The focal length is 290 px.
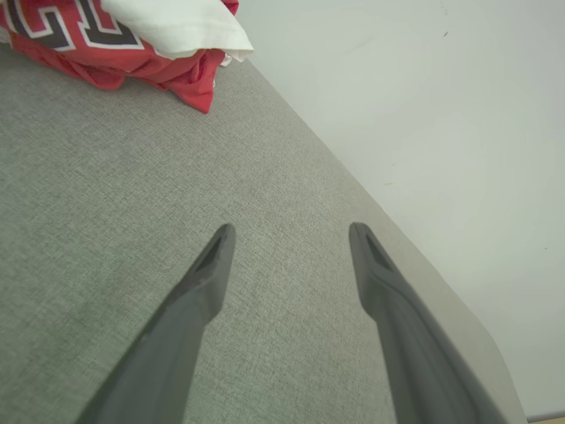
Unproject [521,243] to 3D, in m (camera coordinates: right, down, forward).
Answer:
(0.585, 0.076, 0.660)

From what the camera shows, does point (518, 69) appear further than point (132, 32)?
Yes

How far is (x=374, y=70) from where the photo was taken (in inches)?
20.88

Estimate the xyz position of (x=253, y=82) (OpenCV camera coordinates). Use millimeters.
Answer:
(-35, -162, 359)

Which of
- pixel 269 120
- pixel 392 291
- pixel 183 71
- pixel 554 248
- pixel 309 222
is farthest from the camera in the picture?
pixel 554 248

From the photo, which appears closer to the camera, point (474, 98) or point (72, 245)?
point (72, 245)

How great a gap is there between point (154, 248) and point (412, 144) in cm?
57.2

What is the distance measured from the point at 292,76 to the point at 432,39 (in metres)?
0.256

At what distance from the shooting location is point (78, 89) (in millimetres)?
173

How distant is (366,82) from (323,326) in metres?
0.486

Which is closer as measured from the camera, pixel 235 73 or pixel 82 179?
pixel 82 179

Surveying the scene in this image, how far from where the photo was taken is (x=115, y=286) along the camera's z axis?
0.139m

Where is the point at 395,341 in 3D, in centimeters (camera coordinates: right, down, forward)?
(2.7, 3.1, 6.6)

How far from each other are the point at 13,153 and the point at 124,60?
7.4cm

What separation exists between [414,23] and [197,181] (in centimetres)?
50.0

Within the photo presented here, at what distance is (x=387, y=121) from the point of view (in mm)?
572

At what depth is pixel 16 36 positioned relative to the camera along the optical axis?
5.62 inches

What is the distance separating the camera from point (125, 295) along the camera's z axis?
14.0 centimetres

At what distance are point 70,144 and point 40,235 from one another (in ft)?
0.180

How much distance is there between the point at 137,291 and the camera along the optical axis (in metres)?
0.144

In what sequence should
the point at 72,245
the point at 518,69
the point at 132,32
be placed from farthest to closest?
the point at 518,69, the point at 132,32, the point at 72,245

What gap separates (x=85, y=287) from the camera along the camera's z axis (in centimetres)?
13.1

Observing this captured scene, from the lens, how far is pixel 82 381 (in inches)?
4.58
